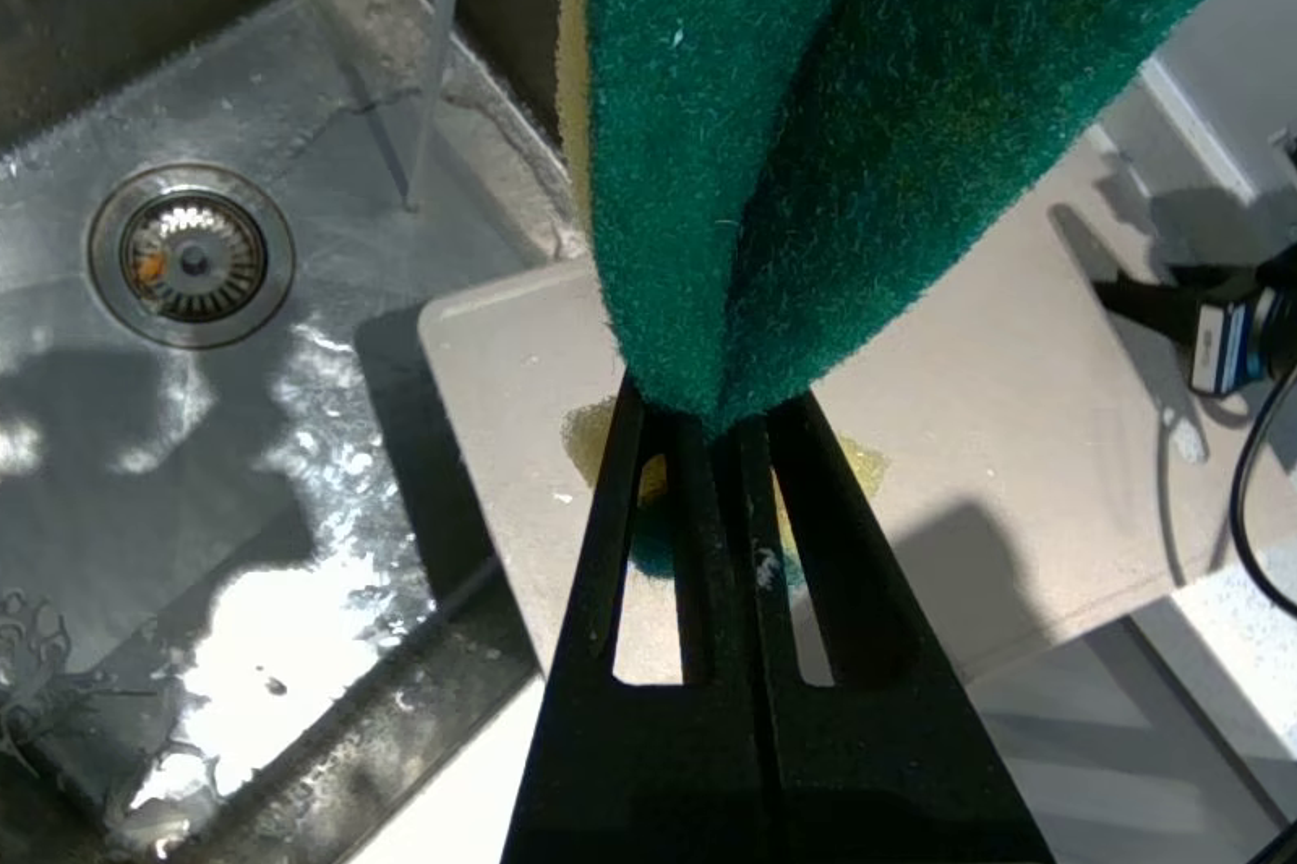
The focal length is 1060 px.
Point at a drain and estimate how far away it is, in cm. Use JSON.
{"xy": [188, 230], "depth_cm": 62.9}
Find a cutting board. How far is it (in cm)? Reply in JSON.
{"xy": [1053, 490], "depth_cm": 48.0}
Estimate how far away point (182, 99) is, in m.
0.641
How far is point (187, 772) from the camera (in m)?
0.568
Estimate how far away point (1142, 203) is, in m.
0.556
